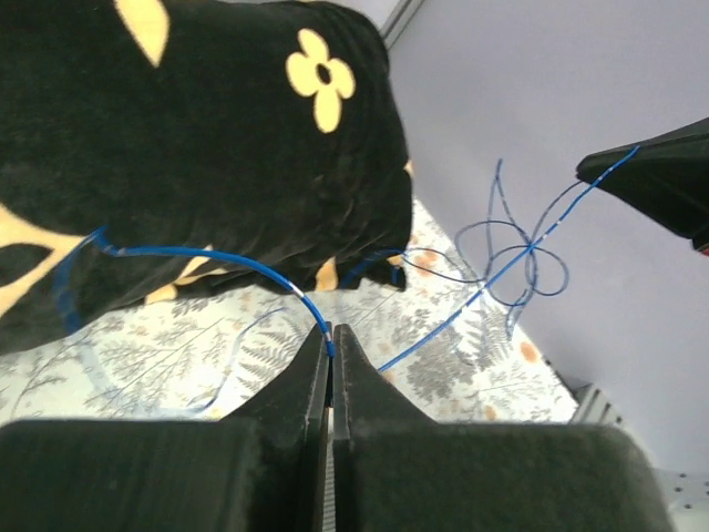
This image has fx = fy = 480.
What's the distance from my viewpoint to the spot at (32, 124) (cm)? ~31.8 cm
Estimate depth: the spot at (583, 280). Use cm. ~83.2 cm
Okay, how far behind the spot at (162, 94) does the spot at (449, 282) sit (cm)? ~44.0 cm
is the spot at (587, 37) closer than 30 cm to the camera no
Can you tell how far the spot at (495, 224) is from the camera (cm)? ~89.6 cm
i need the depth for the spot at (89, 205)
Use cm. ~35.1 cm
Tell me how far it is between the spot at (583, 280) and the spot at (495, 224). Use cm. ~18.0 cm
